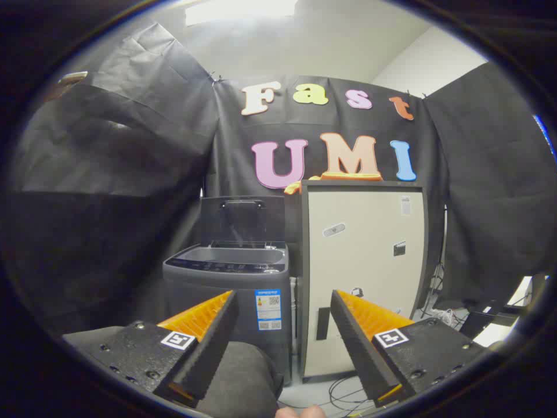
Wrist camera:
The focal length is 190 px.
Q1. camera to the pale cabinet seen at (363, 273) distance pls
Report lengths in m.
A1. 0.425

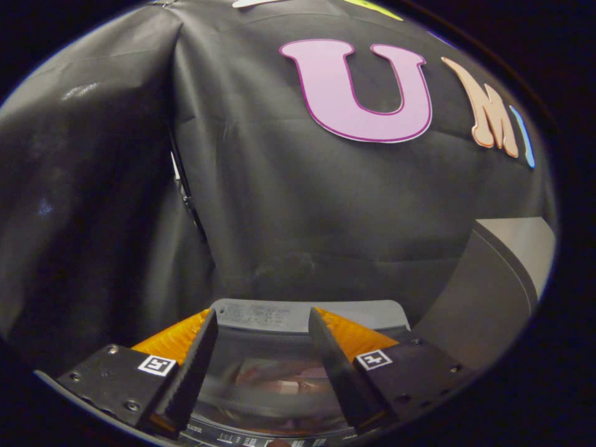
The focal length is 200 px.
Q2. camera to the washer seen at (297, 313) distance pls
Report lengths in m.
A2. 0.289

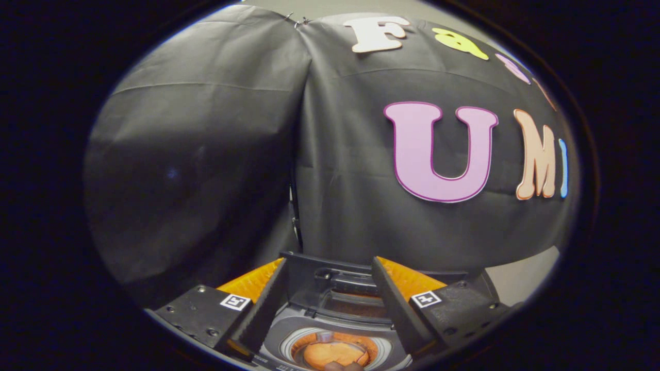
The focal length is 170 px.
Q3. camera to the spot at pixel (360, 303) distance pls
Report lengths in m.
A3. 0.265

